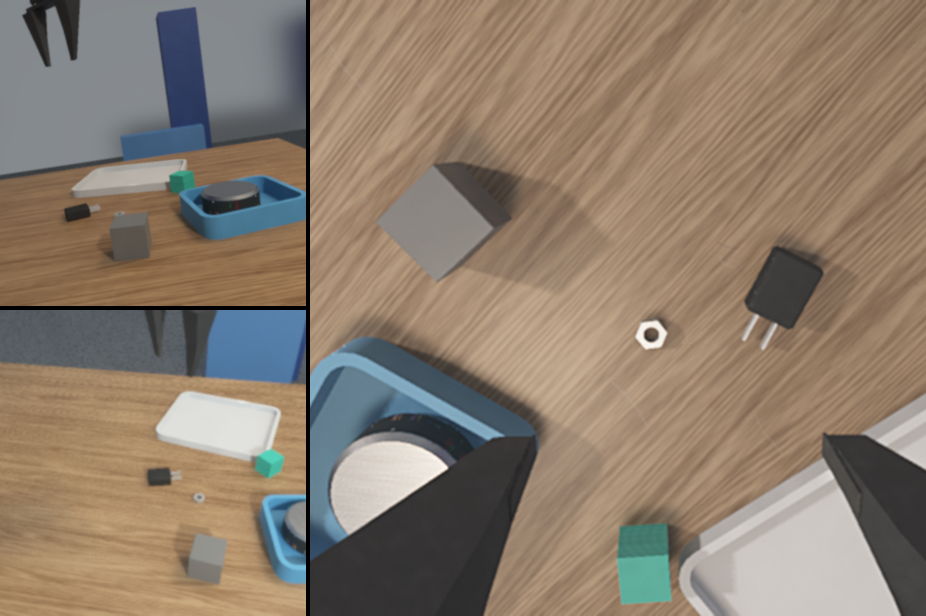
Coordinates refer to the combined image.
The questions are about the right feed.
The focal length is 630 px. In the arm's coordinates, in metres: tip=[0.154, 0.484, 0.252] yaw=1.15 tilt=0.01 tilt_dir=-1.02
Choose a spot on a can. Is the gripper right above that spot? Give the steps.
Can: at (391, 465)
Going straight down, the gripper lands at: (662, 245)
Gap right in the image ≈ -0.158 m
Gap up in the image ≈ -0.122 m
Image right, in the arm's axes = (cos(yaw), sin(yaw)) = (cos(1.15), sin(1.15)) = (0.408, 0.913)
Image up, in the arm's axes = (-sin(yaw), cos(yaw)) = (-0.913, 0.408)
Move = gap right × image right + gap up × image up = -0.158 × (0.408, 0.913) + (-0.122) × (-0.913, 0.408) = (0.047, -0.194) m
Target = tip + move = (0.154, 0.484) + (0.047, -0.194) = (0.201, 0.290) m
Length of the move = √(0.047² + (-0.194)²) = 0.200 m
Lined up (within 0.02 m)? 0.200 ≥ 0.02, so no
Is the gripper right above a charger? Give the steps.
Charger: at (781, 290)
Going straight down, the gripper lands at: (662, 245)
Gap right in the image ≈ 0.068 m
Gap up in the image ≈ -0.023 m
Image right, in the arm's axes = (cos(yaw), sin(yaw)) = (cos(1.15), sin(1.15)) = (0.408, 0.913)
Image up, in the arm's axes = (-sin(yaw), cos(yaw)) = (-0.913, 0.408)
Move = gap right × image right + gap up × image up = 0.068 × (0.408, 0.913) + (-0.023) × (-0.913, 0.408) = (0.049, 0.053) m
Target = tip + move = (0.154, 0.484) + (0.049, 0.053) = (0.203, 0.537) m
Length of the move = √(0.049² + 0.053²) = 0.072 m
Lined up (within 0.02 m)? 0.072 ≥ 0.02, so no
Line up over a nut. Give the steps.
Nut: at (657, 339)
Going straight down, the gripper lands at: (662, 245)
Gap right in the image ≈ -0.003 m
Gap up in the image ≈ -0.056 m
Image right, in the arm's axes = (cos(yaw), sin(yaw)) = (cos(1.15), sin(1.15)) = (0.408, 0.913)
Image up, in the arm's axes = (-sin(yaw), cos(yaw)) = (-0.913, 0.408)
Move = gap right × image right + gap up × image up = -0.003 × (0.408, 0.913) + (-0.056) × (-0.913, 0.408) = (0.050, -0.026) m
Target = tip + move = (0.154, 0.484) + (0.050, -0.026) = (0.204, 0.458) m
Length of the move = √(0.050² + (-0.026)²) = 0.056 m
Lined up before the move (within 0.02 m)? 0.056 ≥ 0.02, so no
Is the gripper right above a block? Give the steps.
Block: at (644, 563)
Going straight down, the gripper lands at: (662, 245)
Gap right in the image ≈ -0.011 m
Gap up in the image ≈ -0.192 m
Image right, in the arm's axes = (cos(yaw), sin(yaw)) = (cos(1.15), sin(1.15)) = (0.408, 0.913)
Image up, in the arm's axes = (-sin(yaw), cos(yaw)) = (-0.913, 0.408)
Move = gap right × image right + gap up × image up = -0.011 × (0.408, 0.913) + (-0.192) × (-0.913, 0.408) = (0.171, -0.088) m
Target = tip + move = (0.154, 0.484) + (0.171, -0.088) = (0.325, 0.396) m
Length of the move = √(0.171² + (-0.088)²) = 0.192 m
Lined up (within 0.02 m)? 0.192 ≥ 0.02, so no
